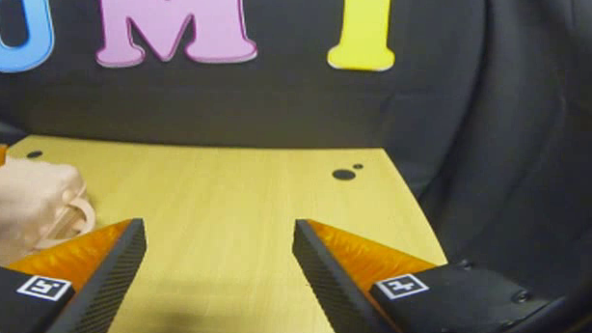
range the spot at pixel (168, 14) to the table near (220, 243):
0.521 metres
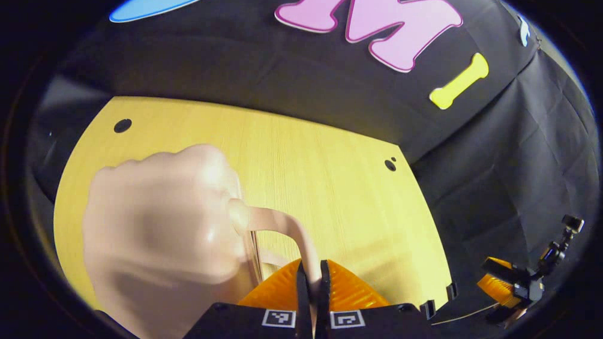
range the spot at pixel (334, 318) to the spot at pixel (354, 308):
0.018 metres
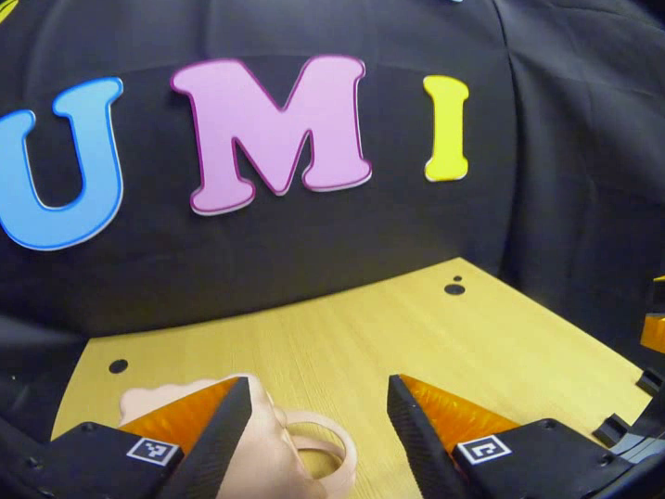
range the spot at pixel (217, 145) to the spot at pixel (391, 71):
0.403 metres
